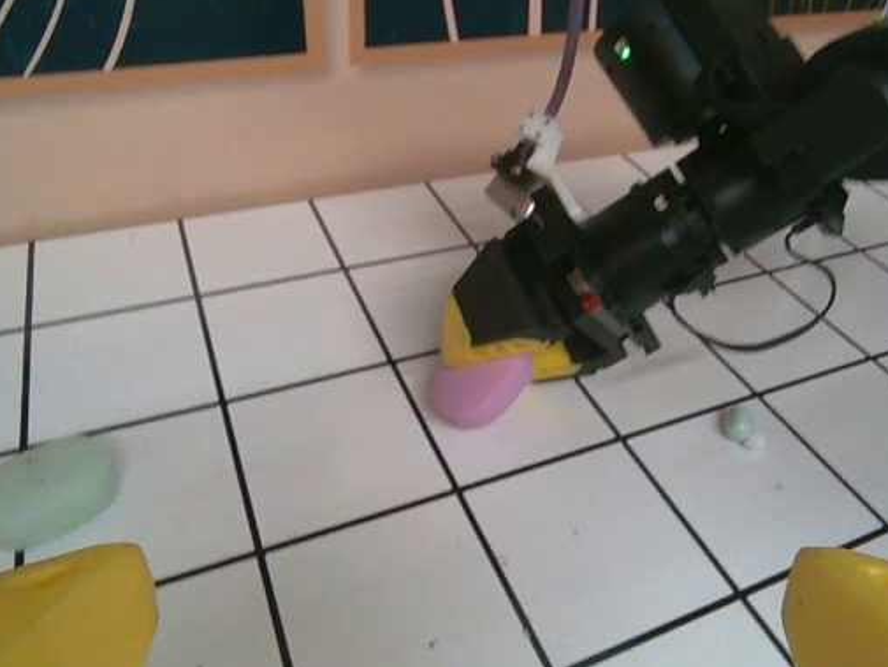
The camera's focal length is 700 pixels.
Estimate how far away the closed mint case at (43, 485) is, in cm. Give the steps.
Actual size ≈ 4.4 cm
Endpoints: (28, 448), (65, 536)
Apparent size = √((65 − 28)² + (536 − 448)²) = 95 px
Depth = focal length × actual size ÷ apparent size = 700 × 4.4 ÷ 95 = 32.4 cm
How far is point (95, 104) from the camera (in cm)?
45.8
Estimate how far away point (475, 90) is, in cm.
57.1
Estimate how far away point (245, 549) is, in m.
0.320
